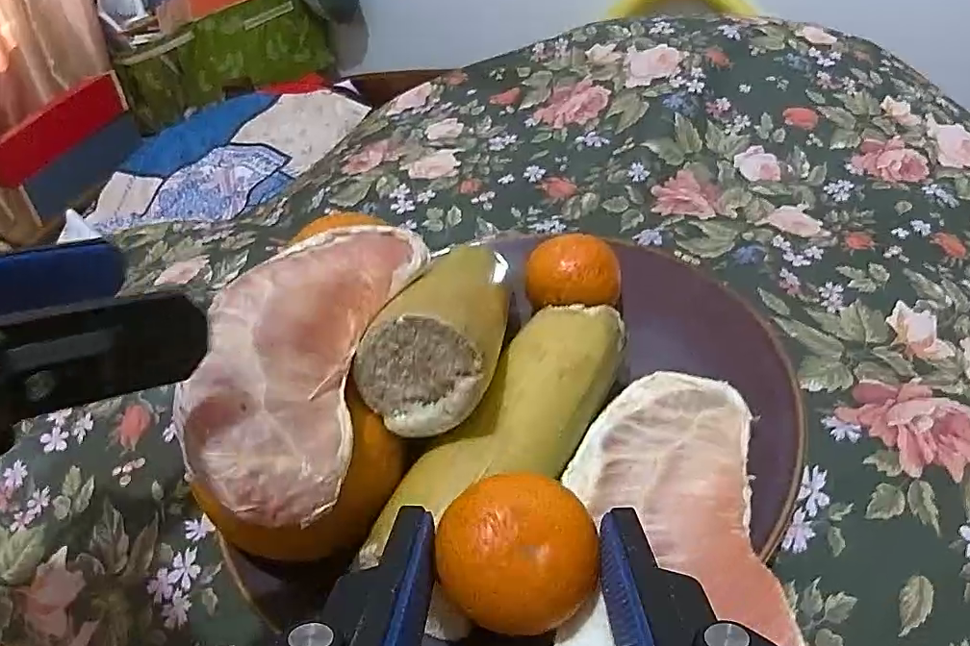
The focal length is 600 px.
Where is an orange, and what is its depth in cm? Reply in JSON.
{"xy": [516, 545], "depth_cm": 11.0}
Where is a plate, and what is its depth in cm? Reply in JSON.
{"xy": [686, 324], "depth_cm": 20.5}
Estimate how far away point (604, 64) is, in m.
0.450
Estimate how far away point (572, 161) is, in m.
0.400
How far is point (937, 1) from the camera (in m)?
0.798
